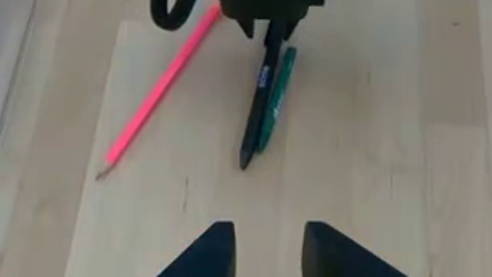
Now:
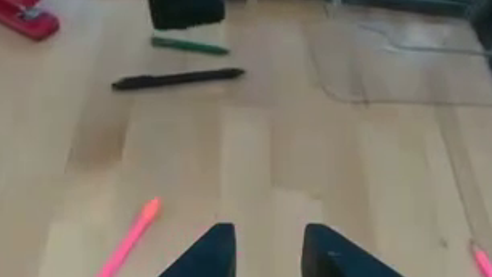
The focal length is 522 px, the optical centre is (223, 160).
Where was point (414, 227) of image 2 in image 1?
out of view
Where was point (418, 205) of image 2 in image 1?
out of view
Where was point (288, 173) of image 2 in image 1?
out of view
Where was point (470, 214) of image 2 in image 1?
out of view
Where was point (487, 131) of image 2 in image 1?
out of view
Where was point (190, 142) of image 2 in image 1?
out of view
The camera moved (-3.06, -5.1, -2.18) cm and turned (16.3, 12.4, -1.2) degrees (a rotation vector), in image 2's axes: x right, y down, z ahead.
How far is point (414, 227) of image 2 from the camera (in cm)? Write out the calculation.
Same point in image 1: out of view, so can't triangulate
Depth ≈ 48.2 cm
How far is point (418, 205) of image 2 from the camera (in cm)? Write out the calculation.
Same point in image 1: out of view, so can't triangulate
Depth ≈ 49.9 cm
